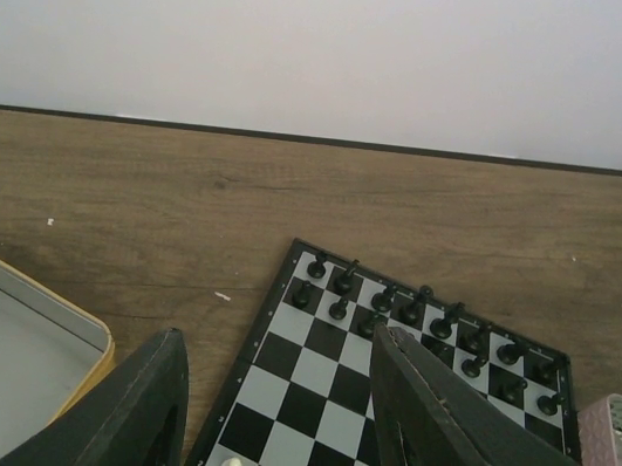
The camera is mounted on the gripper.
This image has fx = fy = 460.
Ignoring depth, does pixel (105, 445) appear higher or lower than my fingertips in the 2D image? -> Lower.
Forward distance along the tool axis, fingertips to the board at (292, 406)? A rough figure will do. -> ~0.17 m.
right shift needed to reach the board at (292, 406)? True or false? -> True.
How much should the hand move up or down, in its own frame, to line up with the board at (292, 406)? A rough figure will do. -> Down 0.22 m.
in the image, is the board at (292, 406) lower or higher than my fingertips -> Lower.
